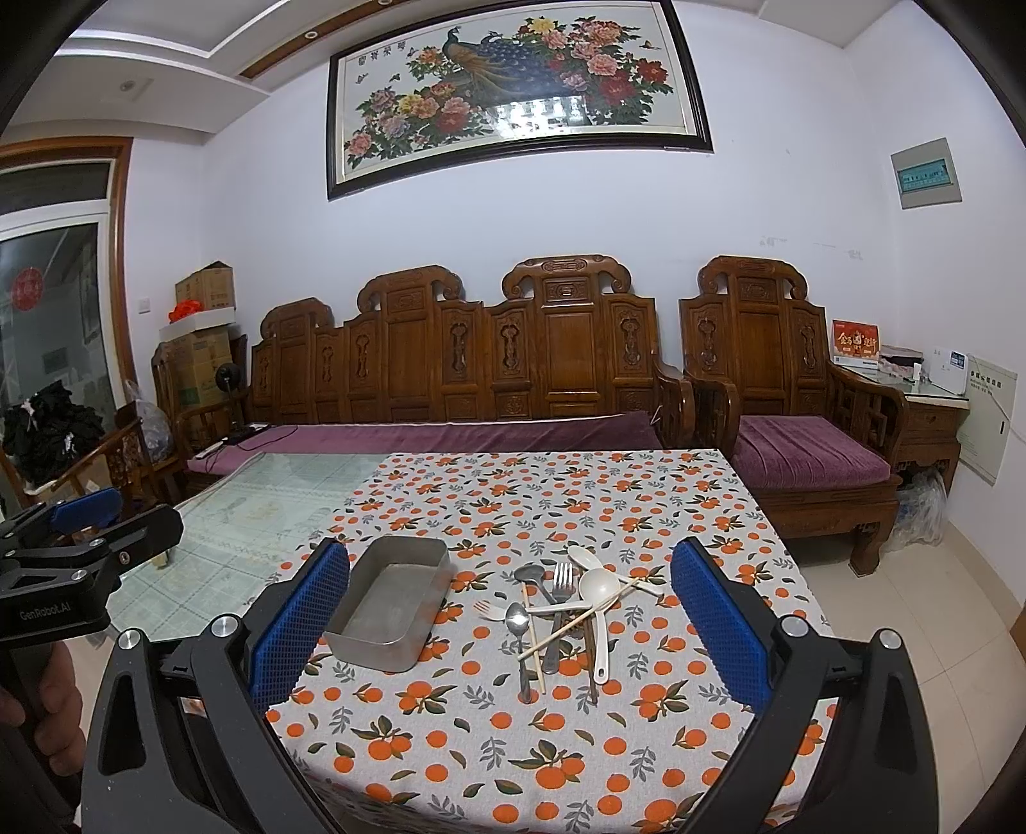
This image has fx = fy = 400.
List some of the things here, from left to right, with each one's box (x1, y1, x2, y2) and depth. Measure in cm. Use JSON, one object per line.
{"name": "cardboard box", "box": [169, 326, 231, 409], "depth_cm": 160.9}
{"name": "cardboard box", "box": [175, 261, 235, 311], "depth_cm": 172.6}
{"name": "black fan", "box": [215, 362, 258, 445], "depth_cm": 166.1}
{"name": "wooden sofa", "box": [245, 255, 694, 448], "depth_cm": 154.6}
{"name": "gray rectangular container", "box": [325, 536, 455, 672], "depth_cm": 46.5}
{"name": "metal spoon", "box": [505, 602, 531, 704], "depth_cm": 45.4}
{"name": "metal spoon", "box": [513, 563, 556, 604], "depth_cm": 54.4}
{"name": "metal fork", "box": [542, 562, 575, 674], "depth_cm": 50.8}
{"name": "metal spoon", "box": [568, 545, 665, 597], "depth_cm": 54.5}
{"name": "metal spoon", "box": [578, 568, 619, 685], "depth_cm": 48.8}
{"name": "wooden armchair", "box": [679, 256, 908, 575], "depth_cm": 102.7}

